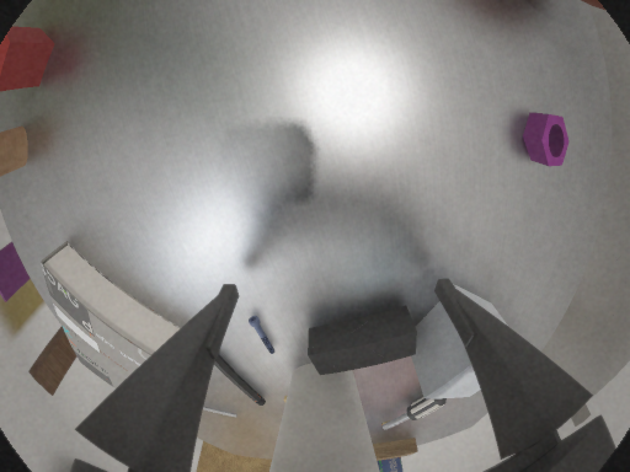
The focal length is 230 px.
(1) Depth to the nut located at (539, 139), please. Report lengths in m.
Solution: 0.062
(2) How far do you reckon the pencil located at (238, 380) is from the surface at (519, 84), in m?
Solution: 0.261
(3) How far is the surface at (447, 54) to the block located at (362, 342), in m?
Solution: 0.138
(4) What's the depth of the screwdriver located at (417, 411) in this frame, in m?
Solution: 0.173
